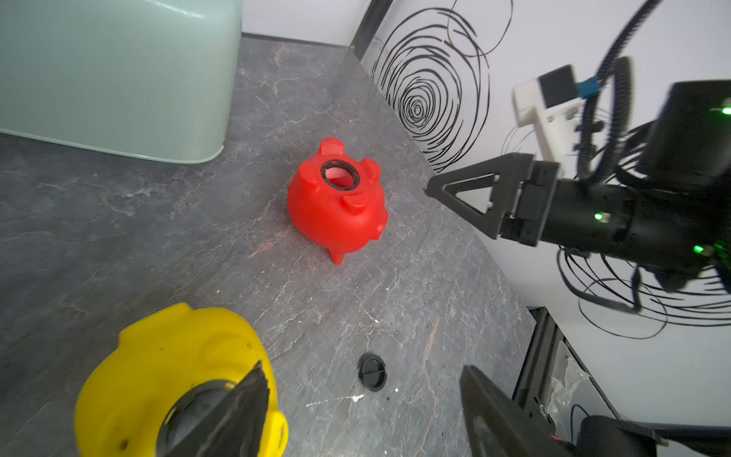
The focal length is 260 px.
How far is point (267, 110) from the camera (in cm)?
38.9
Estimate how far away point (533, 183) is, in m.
0.21
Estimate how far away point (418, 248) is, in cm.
43.8
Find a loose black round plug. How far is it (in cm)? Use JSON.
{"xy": [371, 371], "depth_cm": 30.0}
